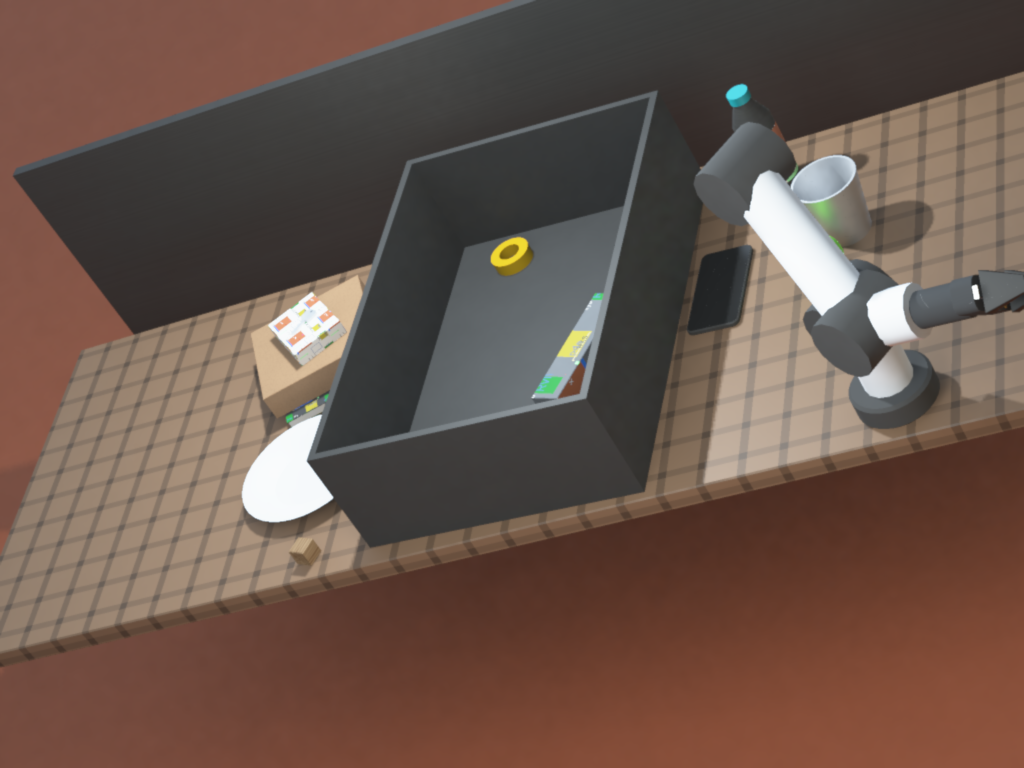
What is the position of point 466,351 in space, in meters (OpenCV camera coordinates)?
(-0.064, -0.045, 3.431)

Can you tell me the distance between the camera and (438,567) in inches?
161.67

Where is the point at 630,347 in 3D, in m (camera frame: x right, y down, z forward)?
(0.149, -0.046, 3.098)

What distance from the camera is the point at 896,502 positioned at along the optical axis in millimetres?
3713

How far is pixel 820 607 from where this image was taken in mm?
3630

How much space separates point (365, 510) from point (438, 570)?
3.104ft

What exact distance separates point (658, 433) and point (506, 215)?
0.576 m

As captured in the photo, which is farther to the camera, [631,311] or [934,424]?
[631,311]

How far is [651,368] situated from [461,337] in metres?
0.406

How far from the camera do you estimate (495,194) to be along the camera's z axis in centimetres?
353.7

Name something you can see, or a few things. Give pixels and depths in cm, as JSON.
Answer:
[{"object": "phone", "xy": [720, 290], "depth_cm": 325.2}, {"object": "box", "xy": [309, 332], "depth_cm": 350.7}]

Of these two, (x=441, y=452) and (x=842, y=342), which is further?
(x=441, y=452)

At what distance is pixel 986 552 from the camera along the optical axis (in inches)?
139.93

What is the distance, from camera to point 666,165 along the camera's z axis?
3.334 m

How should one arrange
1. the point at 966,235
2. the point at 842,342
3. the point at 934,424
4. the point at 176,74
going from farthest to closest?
the point at 176,74, the point at 966,235, the point at 934,424, the point at 842,342

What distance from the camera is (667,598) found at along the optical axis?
3.796 metres

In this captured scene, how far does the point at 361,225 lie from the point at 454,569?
61.6 cm

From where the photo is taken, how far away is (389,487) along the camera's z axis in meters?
3.128
